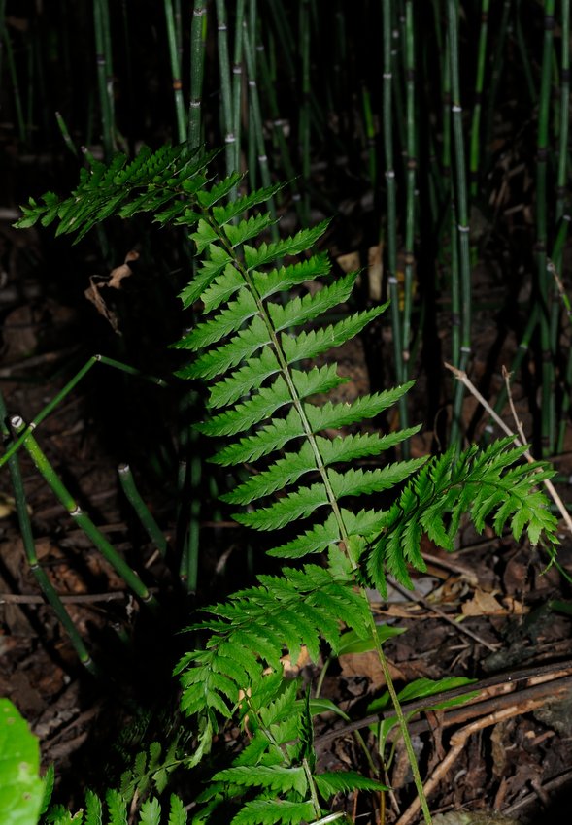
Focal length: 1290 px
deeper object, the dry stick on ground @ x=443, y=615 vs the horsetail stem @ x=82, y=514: the dry stick on ground
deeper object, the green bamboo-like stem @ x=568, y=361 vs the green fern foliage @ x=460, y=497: the green bamboo-like stem
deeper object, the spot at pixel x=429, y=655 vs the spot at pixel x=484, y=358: the spot at pixel x=484, y=358
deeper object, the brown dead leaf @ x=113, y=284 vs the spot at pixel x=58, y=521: the spot at pixel x=58, y=521
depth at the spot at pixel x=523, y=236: 158.4 cm
